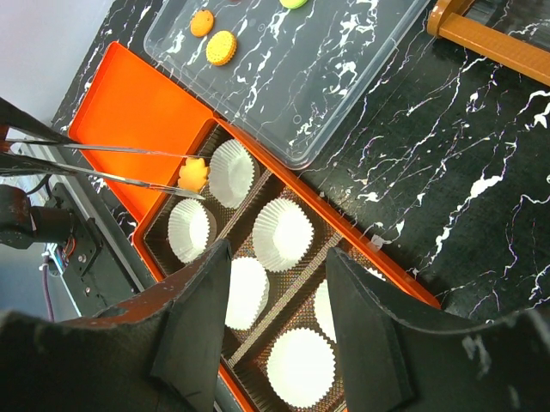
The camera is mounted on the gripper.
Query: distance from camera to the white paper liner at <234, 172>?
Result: 402 mm
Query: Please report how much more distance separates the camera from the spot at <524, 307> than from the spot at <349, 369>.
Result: 177 mm
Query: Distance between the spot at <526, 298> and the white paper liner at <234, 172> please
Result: 310 mm
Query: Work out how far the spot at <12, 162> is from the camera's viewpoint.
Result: 339 mm
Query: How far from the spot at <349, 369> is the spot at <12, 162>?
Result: 390 mm
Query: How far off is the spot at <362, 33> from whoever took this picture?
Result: 375 mm
